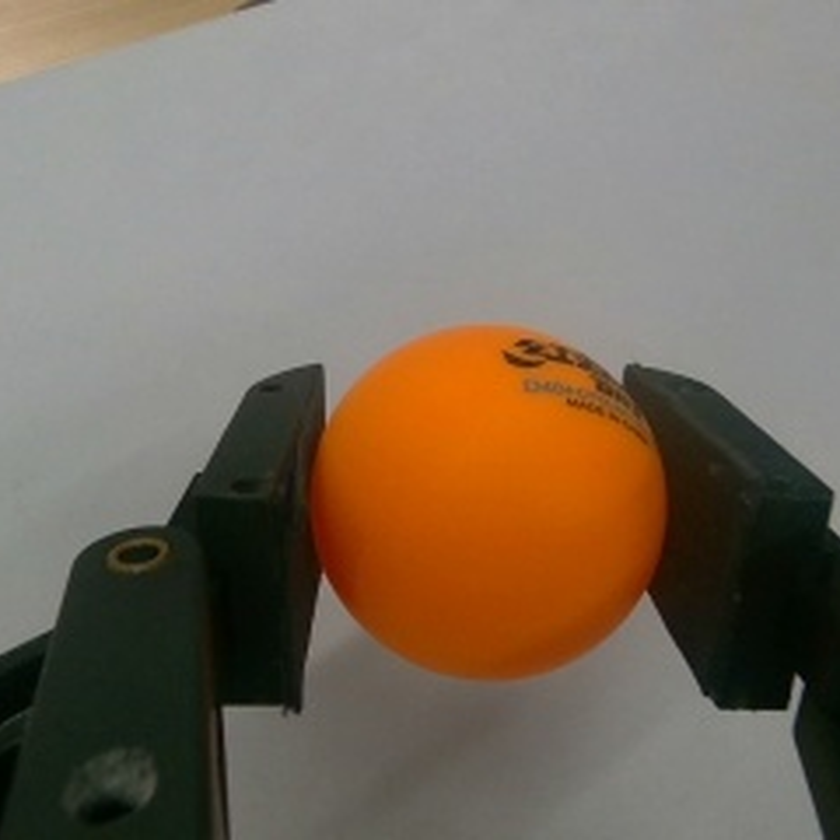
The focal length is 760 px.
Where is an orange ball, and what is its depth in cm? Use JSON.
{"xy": [491, 512], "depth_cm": 7.8}
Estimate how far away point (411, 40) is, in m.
0.24
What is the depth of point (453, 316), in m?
0.18
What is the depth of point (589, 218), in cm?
20.1
